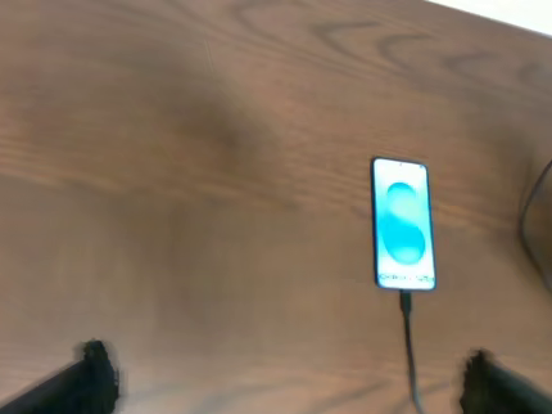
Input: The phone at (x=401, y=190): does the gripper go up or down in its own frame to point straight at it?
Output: down
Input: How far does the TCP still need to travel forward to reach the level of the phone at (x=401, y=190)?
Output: 40.7 cm
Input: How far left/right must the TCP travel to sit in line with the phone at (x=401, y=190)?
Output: right by 13.7 cm
